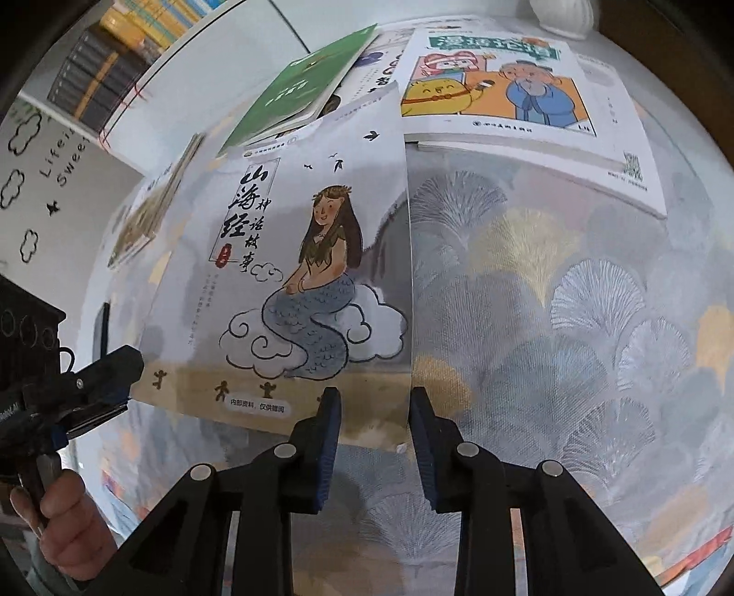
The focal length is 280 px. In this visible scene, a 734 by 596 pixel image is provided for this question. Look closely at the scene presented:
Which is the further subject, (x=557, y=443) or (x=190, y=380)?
(x=190, y=380)

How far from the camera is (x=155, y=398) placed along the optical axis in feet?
0.534

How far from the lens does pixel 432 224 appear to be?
148 mm

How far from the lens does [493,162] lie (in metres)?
0.142

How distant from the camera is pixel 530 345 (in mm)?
116

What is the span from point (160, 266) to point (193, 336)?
158mm

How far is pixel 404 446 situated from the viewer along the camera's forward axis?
0.124m

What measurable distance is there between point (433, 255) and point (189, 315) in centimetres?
17.7

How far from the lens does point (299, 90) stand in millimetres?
238

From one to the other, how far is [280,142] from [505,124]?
0.188m

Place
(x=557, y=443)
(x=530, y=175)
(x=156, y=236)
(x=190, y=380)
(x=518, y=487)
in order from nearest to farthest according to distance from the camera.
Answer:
1. (x=518, y=487)
2. (x=557, y=443)
3. (x=530, y=175)
4. (x=190, y=380)
5. (x=156, y=236)

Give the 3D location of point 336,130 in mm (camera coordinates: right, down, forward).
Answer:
(-26, -150, 184)

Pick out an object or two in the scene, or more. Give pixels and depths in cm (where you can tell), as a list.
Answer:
- patterned tablecloth (573,321): 11.0 cm
- cartoon-cover book (504,92)
- green book (298,87): 24.3 cm
- mermaid drawing (325,256): 15.9 cm

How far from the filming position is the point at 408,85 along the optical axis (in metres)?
0.173

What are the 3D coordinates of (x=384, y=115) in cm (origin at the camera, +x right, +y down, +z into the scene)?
(1.1, -15.5, 17.1)

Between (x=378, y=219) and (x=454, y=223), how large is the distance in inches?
1.68

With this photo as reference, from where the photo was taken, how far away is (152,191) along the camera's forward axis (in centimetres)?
32.9

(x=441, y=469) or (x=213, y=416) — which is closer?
(x=441, y=469)
